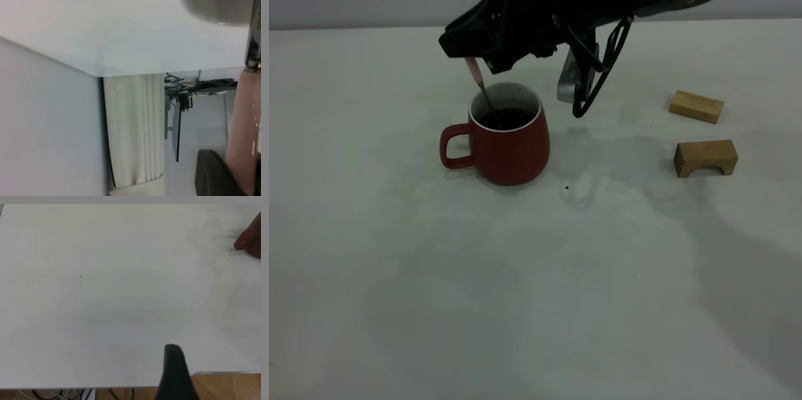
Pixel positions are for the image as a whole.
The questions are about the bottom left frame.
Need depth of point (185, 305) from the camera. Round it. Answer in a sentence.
The estimated depth of point (185, 305) from the camera is 0.52m.
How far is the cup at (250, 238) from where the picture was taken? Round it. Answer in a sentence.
The distance from the camera to the cup at (250, 238) is 0.53m.
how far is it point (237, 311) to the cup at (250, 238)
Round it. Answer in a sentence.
distance from point (237, 311) to the cup at (250, 238) is roughly 0.16m
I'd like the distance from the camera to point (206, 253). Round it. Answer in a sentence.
By my estimate, point (206, 253) is 0.57m from the camera.
